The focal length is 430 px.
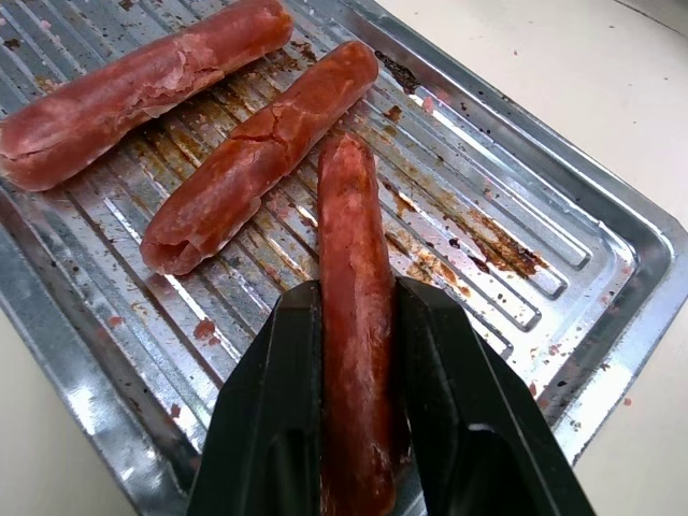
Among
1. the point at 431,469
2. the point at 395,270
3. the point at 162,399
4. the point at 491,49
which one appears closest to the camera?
the point at 431,469

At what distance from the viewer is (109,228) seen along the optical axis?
0.351 feet

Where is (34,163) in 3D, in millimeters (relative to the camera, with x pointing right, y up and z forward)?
(-72, 22, 99)

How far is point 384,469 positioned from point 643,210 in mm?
103

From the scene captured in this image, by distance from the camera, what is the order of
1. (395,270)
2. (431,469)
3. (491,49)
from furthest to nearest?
(491,49)
(395,270)
(431,469)

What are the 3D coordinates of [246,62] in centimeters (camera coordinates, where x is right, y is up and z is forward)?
(-2.9, 6.0, 13.2)

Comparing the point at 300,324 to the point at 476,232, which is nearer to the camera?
the point at 300,324

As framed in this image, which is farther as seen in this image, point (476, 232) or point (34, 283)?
point (476, 232)

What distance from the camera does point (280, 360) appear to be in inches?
2.62

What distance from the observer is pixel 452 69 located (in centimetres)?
13.9

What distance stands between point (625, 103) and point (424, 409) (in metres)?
0.142

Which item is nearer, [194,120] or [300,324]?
[300,324]

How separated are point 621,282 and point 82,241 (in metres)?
0.138

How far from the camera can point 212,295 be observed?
0.103 m

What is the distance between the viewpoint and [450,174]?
12.5cm

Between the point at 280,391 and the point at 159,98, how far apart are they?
9.1cm

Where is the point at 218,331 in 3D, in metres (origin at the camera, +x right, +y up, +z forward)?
(-0.028, -0.017, 0.099)

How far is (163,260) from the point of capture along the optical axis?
0.316 feet

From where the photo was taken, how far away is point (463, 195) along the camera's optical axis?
0.400ft

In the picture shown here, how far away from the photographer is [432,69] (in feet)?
0.459

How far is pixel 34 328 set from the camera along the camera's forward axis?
0.086 metres

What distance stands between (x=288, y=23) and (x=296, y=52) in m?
0.010
